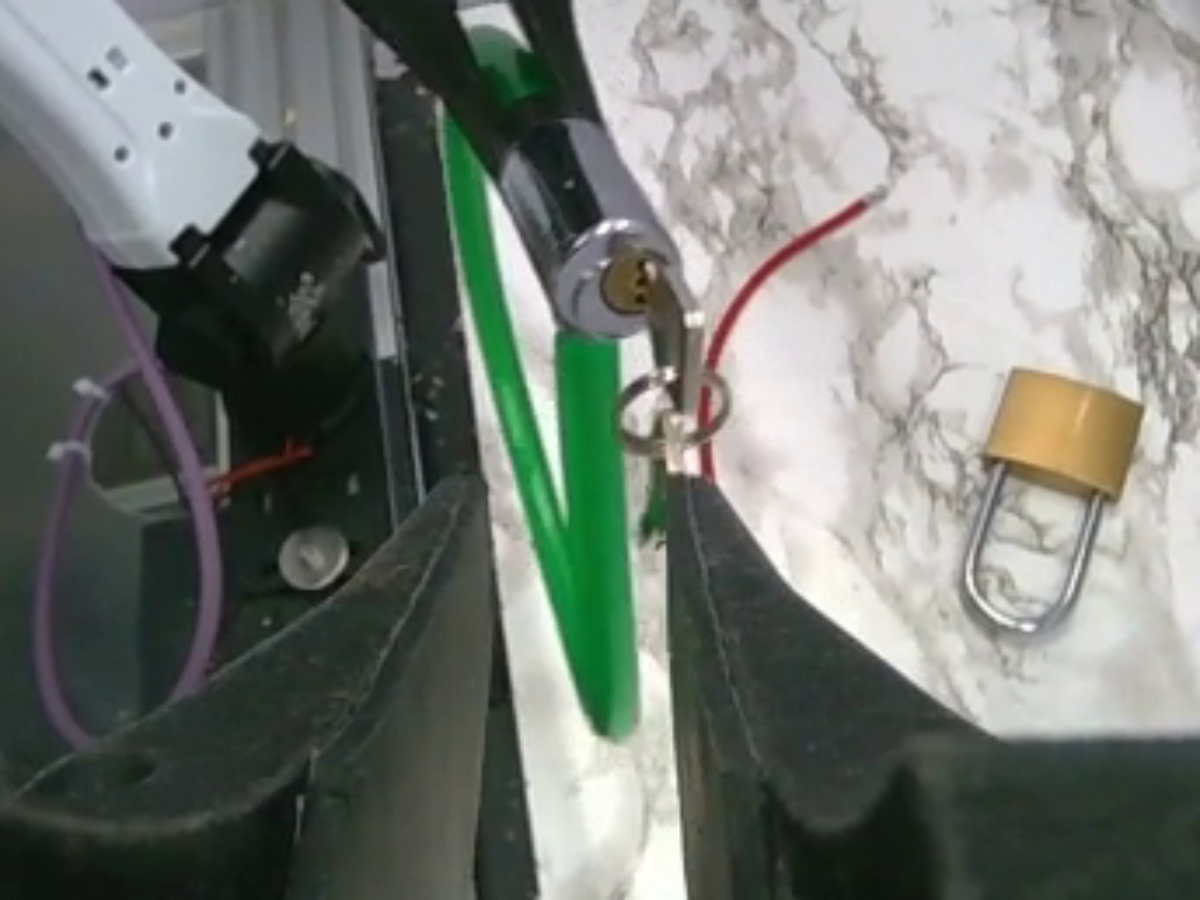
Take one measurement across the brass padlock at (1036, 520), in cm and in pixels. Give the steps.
Actual size: about 11.0 cm
Edges: (1000, 628), (1082, 383)
Size in the image = sqrt((1082 - 1000)^2 + (628 - 383)^2) = 258 px
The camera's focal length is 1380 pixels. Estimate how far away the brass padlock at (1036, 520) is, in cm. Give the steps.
Distance from the camera = focal length * actual size / size in the image = 1380 * 11.0 / 258 = 58.8 cm
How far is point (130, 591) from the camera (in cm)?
59.4
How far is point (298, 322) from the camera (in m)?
0.541
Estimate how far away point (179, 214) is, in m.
0.502
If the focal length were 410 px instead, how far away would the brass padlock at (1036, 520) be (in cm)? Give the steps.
Distance from the camera = focal length * actual size / size in the image = 410 * 11.0 / 258 = 17.5 cm
